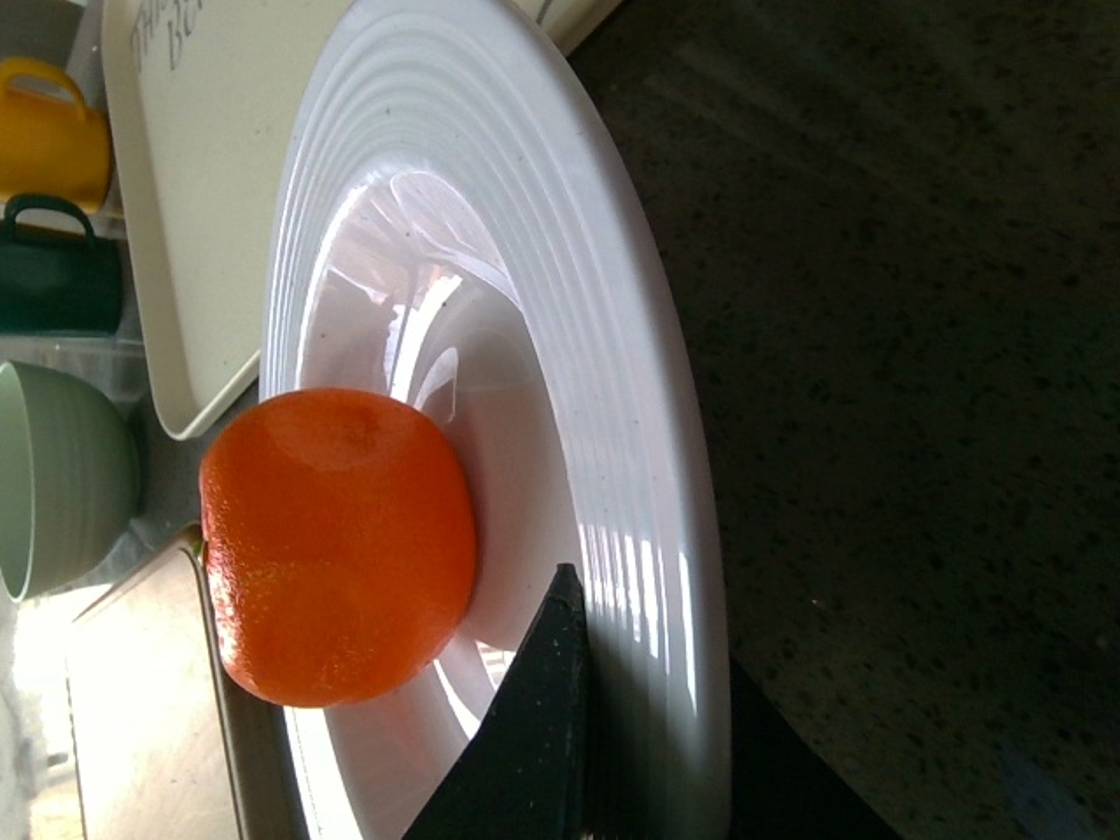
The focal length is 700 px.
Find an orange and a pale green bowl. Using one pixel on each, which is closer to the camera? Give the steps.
Orange: pixel (340, 520), depth ≈ 14.2 cm
Pale green bowl: pixel (67, 454), depth ≈ 38.6 cm
Depths: 14.2 < 38.6
Closer: orange
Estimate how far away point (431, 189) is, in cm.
13.0
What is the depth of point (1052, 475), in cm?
10.3
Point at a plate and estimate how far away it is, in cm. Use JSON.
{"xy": [464, 266], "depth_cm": 15.1}
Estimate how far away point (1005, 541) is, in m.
0.11
